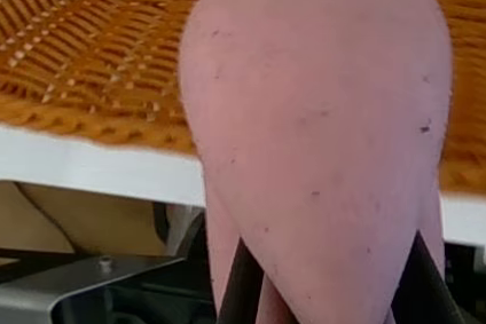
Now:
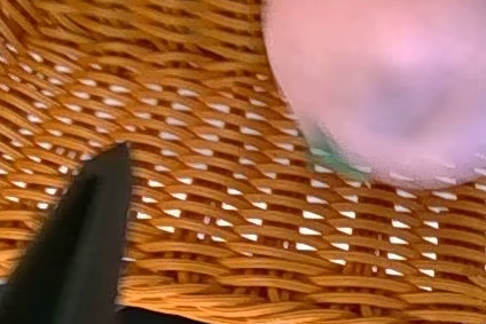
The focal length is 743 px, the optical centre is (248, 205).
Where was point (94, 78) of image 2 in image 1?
[135, 9]
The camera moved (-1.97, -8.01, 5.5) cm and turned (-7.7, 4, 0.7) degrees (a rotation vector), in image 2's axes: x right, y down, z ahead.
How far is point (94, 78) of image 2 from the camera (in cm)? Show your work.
In image 1: (135, 9)
Lens distortion: small
With the camera's turn undone = (135, 9) rotated by (7.7, -4, -0.7) degrees = (71, -104)
Parallax in y = -104 - 78 = -182 px
Pixels from centre = -104 - 205 = -309 px
Depth = (focal length * move down - pixels from centre * move ahead) / parallax = (743 * (-8.01) - (-309) * 5.5) / (-182) = (-5951.43 - (-1699.5)) / (-182) = -4251.93 / (-182) = 23.4 cm
